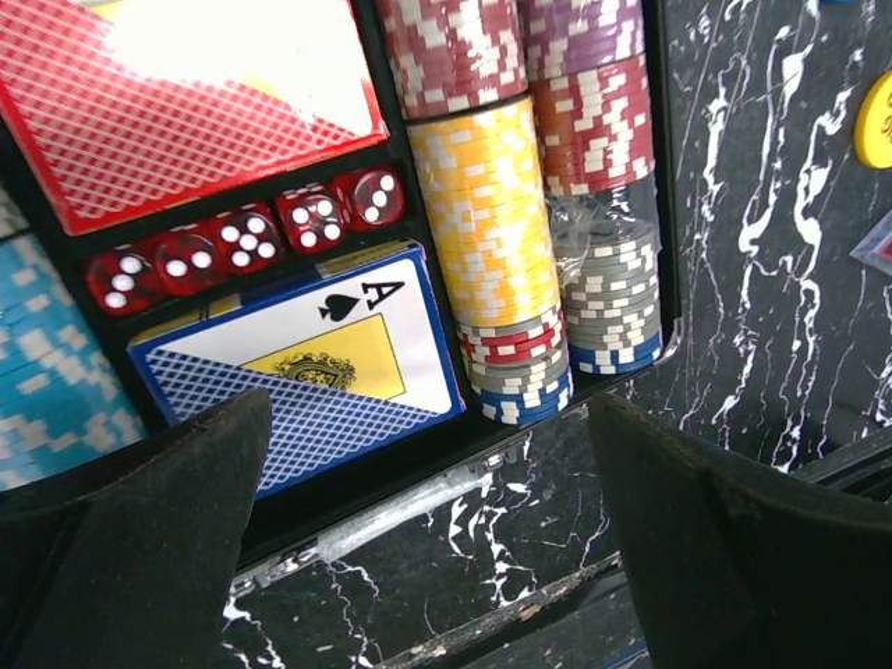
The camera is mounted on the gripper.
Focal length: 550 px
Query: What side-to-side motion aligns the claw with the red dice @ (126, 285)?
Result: Left 84 mm
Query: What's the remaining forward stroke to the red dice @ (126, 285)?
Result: ~25 mm
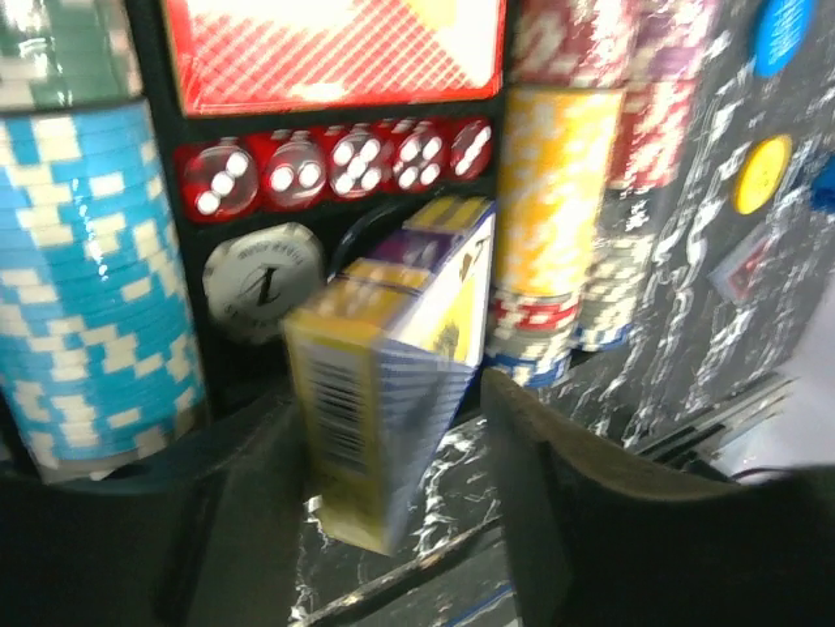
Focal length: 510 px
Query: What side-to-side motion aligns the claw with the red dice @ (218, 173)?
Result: Left 42 mm
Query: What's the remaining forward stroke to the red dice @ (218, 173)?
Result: ~18 mm
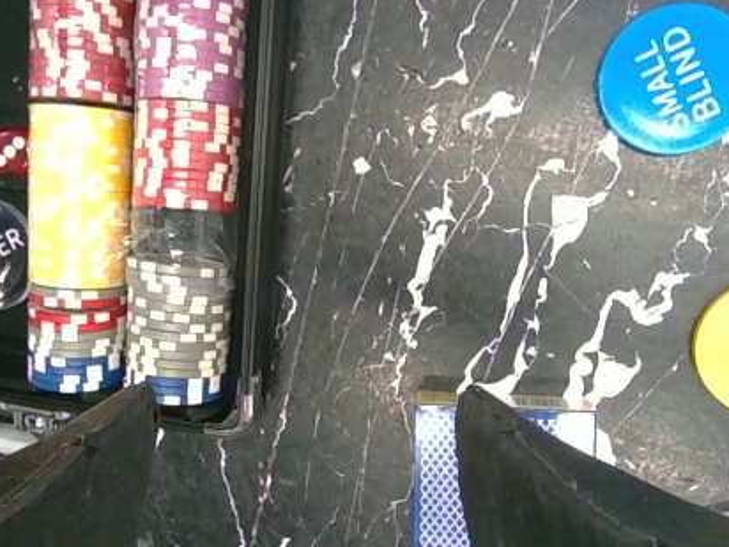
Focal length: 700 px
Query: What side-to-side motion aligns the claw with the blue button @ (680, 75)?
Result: Right 128 mm
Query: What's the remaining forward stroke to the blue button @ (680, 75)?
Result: ~132 mm
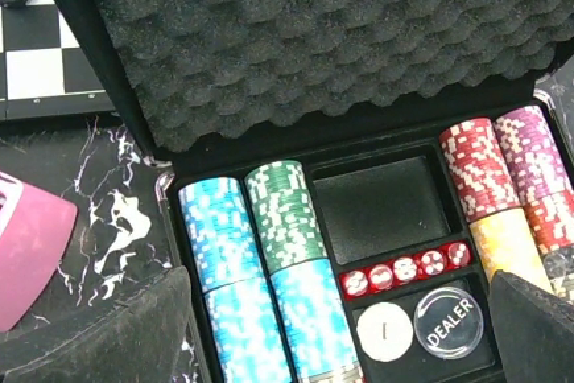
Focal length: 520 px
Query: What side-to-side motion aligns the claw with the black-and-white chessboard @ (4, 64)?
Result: Left 232 mm
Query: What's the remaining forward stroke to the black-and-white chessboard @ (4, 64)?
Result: ~224 mm
